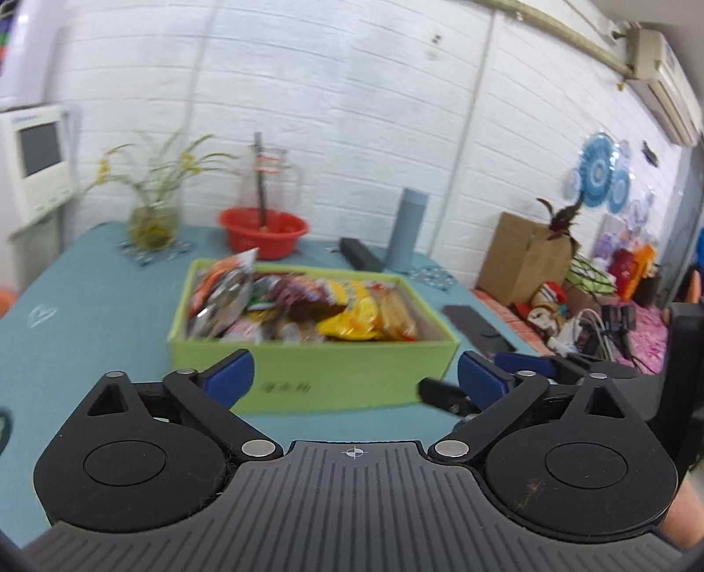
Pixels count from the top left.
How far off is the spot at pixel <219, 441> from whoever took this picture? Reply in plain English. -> Approximately 62 mm.
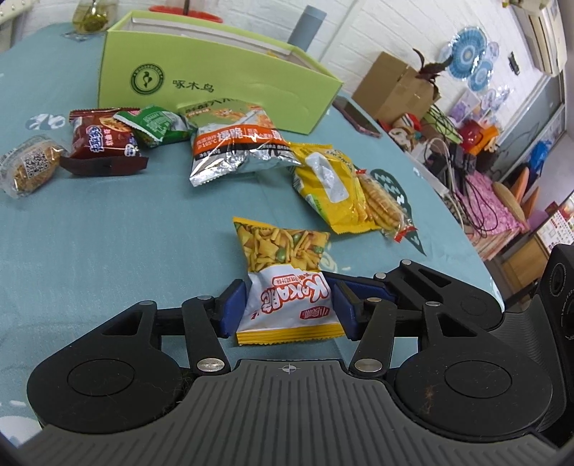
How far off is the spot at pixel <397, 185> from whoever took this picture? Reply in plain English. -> Approximately 401 mm.
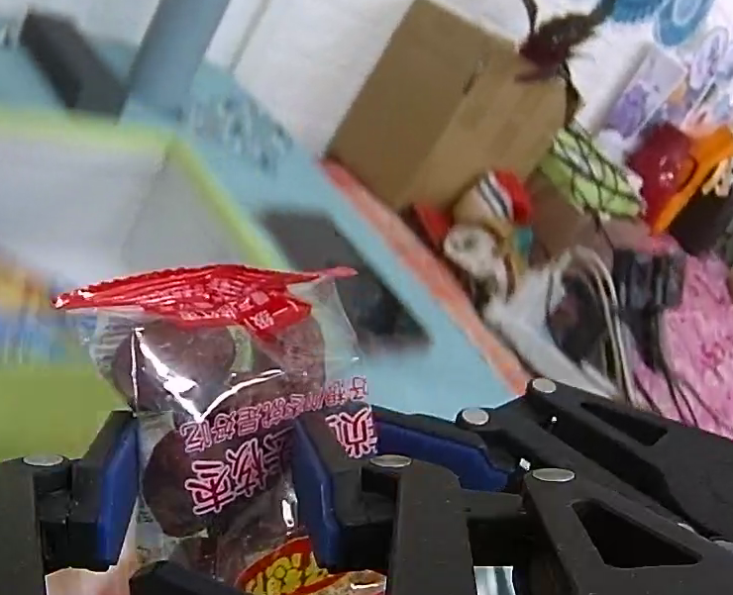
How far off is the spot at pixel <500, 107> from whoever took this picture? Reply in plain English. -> Approximately 936 mm.
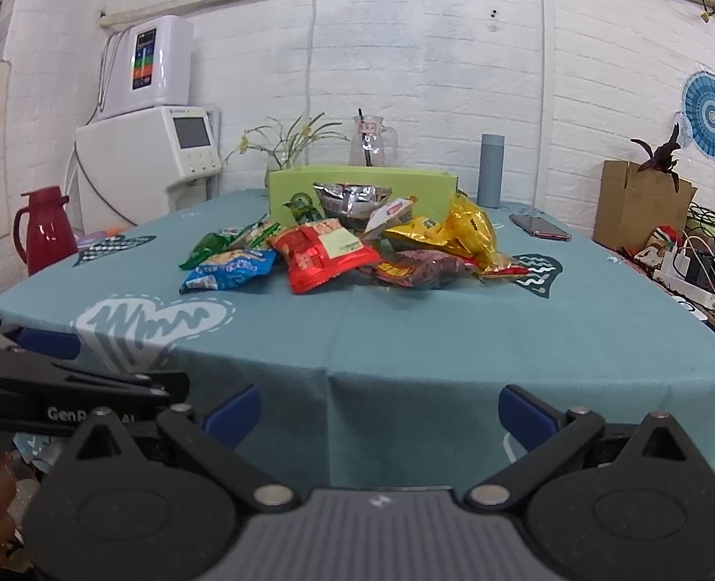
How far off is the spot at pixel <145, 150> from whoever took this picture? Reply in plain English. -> Approximately 851 mm.
